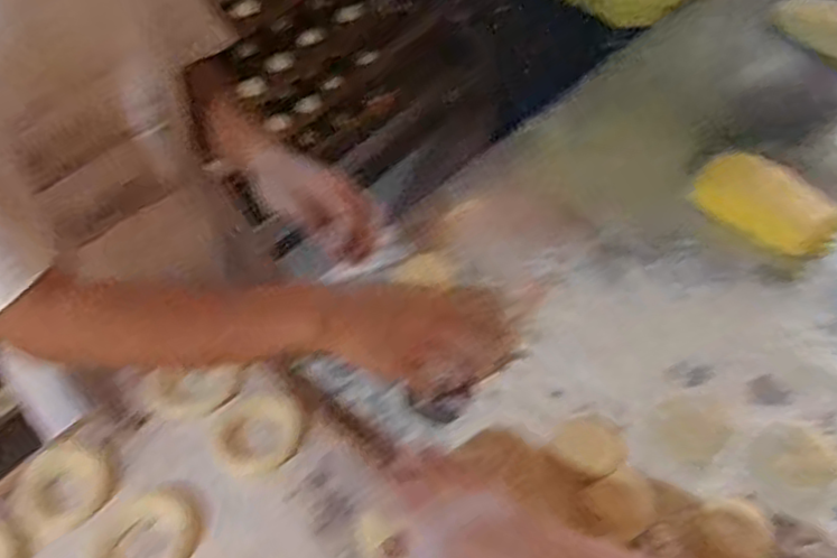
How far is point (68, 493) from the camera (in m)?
0.634
